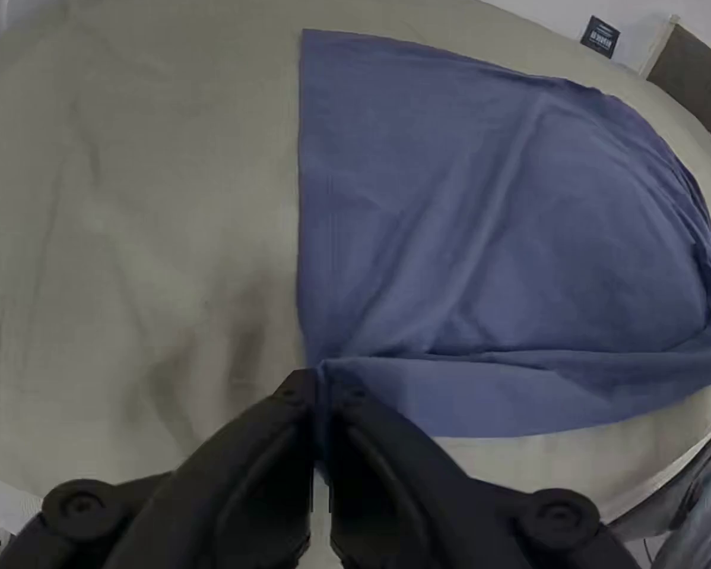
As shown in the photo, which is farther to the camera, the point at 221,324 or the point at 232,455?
the point at 221,324

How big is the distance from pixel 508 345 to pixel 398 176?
0.132 m

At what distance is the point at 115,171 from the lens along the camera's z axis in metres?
0.180

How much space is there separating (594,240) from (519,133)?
4.95 inches

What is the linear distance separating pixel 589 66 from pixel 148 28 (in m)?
0.924

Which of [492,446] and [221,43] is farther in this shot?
[221,43]

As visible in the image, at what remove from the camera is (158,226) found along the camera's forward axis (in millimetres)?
170

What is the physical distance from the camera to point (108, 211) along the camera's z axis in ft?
0.545

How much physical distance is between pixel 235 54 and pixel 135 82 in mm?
108

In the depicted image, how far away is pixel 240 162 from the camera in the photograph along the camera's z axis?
204 millimetres

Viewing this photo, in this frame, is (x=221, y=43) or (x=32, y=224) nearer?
(x=32, y=224)

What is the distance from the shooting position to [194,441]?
12.9 cm

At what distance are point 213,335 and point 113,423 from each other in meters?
0.067

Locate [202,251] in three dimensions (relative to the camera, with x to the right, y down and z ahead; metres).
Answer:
(-0.083, -0.016, 0.170)

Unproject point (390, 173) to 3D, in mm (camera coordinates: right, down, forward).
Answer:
(25, -76, 224)

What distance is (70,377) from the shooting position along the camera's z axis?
123mm

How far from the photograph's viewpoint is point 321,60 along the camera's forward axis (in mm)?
291

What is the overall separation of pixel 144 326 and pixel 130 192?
9.3cm

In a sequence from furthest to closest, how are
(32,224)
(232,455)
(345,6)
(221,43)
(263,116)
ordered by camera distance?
(345,6) > (221,43) > (263,116) > (32,224) > (232,455)

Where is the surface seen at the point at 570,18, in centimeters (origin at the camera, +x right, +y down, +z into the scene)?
(81.3, -90.0, 78.5)

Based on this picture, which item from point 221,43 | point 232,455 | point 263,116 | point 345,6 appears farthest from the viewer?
point 345,6

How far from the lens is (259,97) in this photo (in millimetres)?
243

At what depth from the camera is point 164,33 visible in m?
0.286
